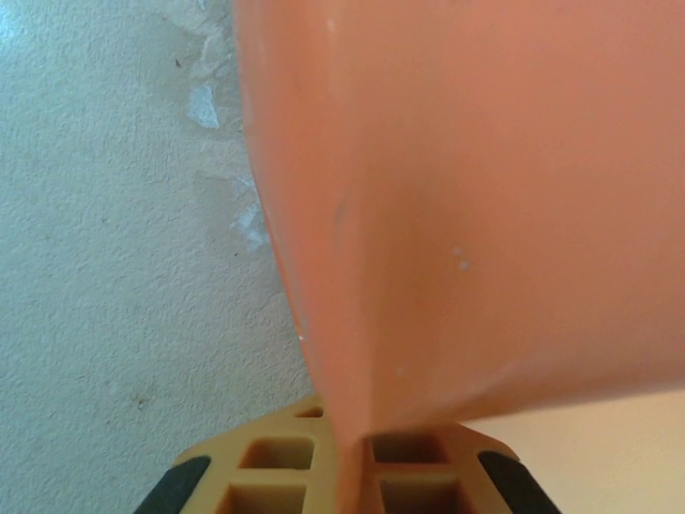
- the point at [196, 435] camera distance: 9.3 cm
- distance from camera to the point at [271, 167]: 10.2 cm
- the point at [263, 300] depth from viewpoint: 9.9 cm
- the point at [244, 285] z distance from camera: 9.9 cm
